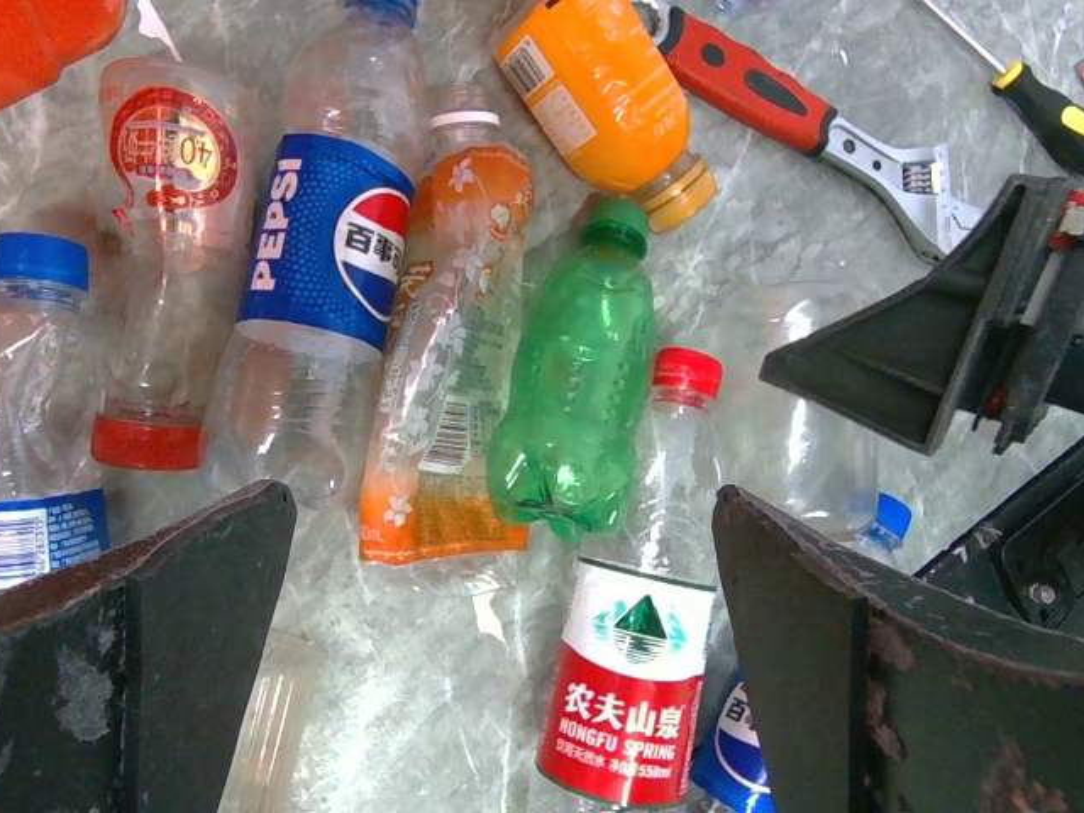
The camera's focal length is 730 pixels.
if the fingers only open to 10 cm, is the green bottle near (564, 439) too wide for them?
nope
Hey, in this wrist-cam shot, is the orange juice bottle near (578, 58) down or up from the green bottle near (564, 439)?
up
